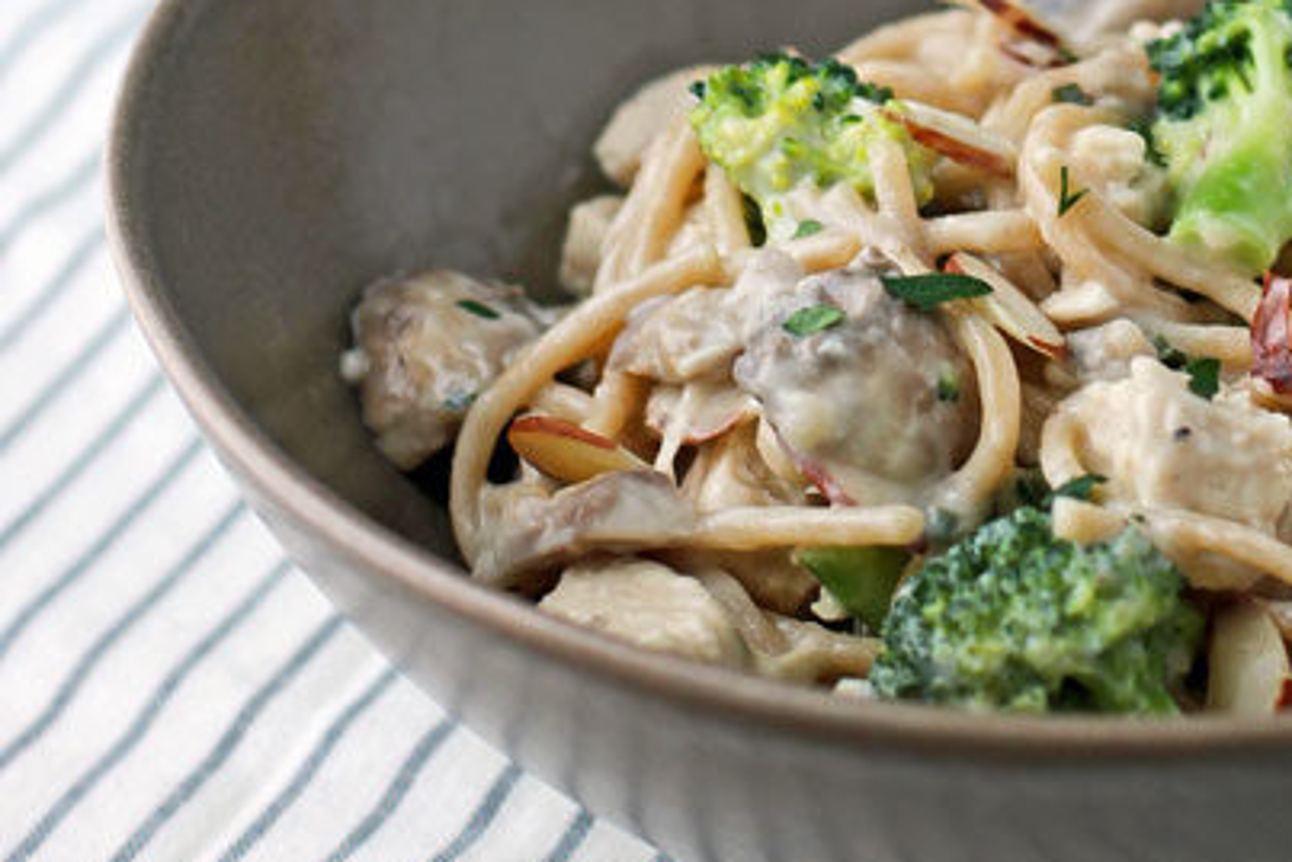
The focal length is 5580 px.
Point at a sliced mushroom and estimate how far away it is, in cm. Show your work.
Pixel: (860, 386)
Opposite edges: (790, 306), (940, 482)
Size in pixels = √((940 − 790)² + (482 − 306)²) = 231 px
Real size ≈ 2.1 cm
Depth = focal length × real size / size in pixels = 5580 × 2.1 / 231 = 50.7 cm
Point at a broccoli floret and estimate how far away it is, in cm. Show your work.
Pixel: (1040, 623)
Opposite edges: (883, 629), (1200, 616)
Size in pixels = √((1200 − 883)² + (629 − 616)²) = 317 px
Real size ≈ 2.8 cm
Depth = focal length × real size / size in pixels = 5580 × 2.8 / 317 = 49.3 cm
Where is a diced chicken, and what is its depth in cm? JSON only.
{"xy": [1191, 453], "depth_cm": 50.4}
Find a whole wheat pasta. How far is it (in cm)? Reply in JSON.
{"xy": [1117, 357], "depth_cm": 52.3}
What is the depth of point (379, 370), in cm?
54.1
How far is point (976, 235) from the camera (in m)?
0.53
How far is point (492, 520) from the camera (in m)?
0.53
